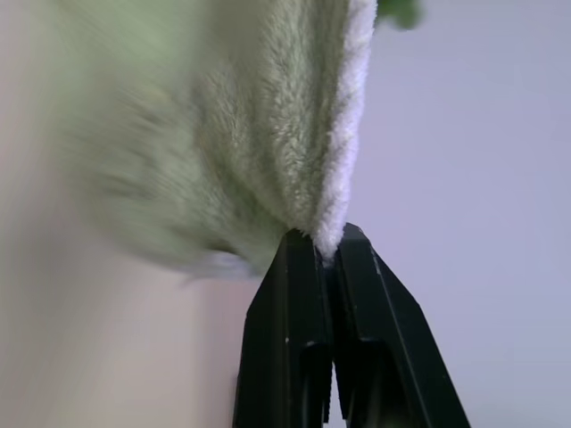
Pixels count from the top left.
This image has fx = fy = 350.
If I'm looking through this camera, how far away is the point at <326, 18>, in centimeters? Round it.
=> Looks like 7 cm.
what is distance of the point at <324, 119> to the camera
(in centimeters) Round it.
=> It's roughly 7 cm from the lens.
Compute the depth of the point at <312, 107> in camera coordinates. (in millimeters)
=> The depth is 77 mm.
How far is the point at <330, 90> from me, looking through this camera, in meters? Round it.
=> Looks like 0.07 m.
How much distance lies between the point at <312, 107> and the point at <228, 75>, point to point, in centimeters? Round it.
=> Somewhere around 3 cm.
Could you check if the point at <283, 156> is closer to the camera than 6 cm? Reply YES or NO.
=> NO.
